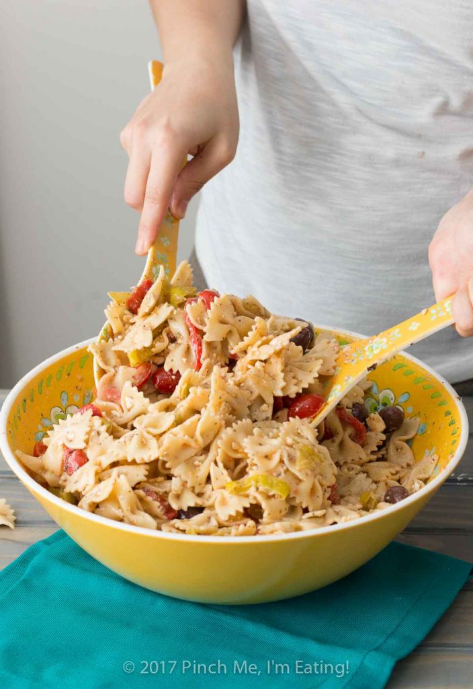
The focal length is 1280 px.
Prompt: Range to the chopped yellow pepper seen at column 260, row 484 in m?
Response: 0.857

Prompt: Range to the yellow wooden serving spoon seen at column 154, row 253 in m?
Response: 1.026

Prompt: Range to the surface at column 384, row 133 in m?
Response: 1.154

Prompt: Range to the surface at column 265, row 454 in m?
Response: 0.879

Prompt: Range to the surface at column 146, row 241 in m?
Response: 1.011

Prompt: Range to the surface at column 226, row 212 in m?
Response: 1.299

